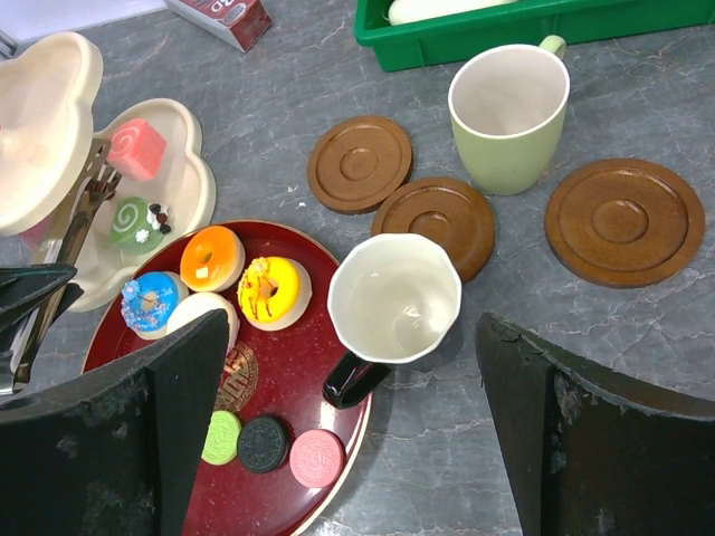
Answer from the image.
Prompt: After mirroring the image left-to-right, is the green sweet on the right or left side?
Response: right

Prompt: Turned a quarter turn counterclockwise, would the black mug located at (391, 296) sit above the blue donut in the picture?
Response: yes

Prompt: Where would you grab the green swirl cake located at (131, 219), its right or left side, to pull it out toward the nearest side edge of the image?
Response: left

Prompt: If the arm must stay on the far side of the pale green mug located at (508, 113) from the pink swirl cake located at (139, 147), which side of the pale green mug located at (508, 113) should it be on, left or right?
Response: right

Prompt: Compared with the blue donut, does the green swirl cake located at (131, 219) have more room between it and the photo's bottom edge?
Response: yes

Prompt: To nest the pale green mug located at (508, 113) onto the green sweet, which horizontal direction must the pale green mug located at (508, 113) move as the camera sees it: right or left?
Response: left

